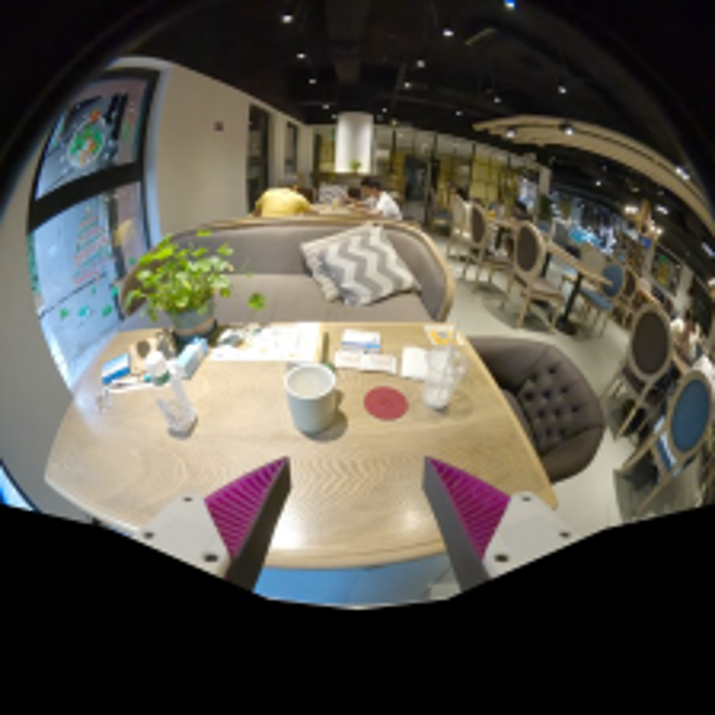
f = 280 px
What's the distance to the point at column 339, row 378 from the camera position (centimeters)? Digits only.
61
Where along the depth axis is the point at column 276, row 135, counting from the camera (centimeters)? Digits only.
342
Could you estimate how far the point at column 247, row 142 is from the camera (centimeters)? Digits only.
252
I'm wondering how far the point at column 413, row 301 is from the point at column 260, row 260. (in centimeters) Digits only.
91
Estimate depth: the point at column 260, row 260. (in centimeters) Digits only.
151
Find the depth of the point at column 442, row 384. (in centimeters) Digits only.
51
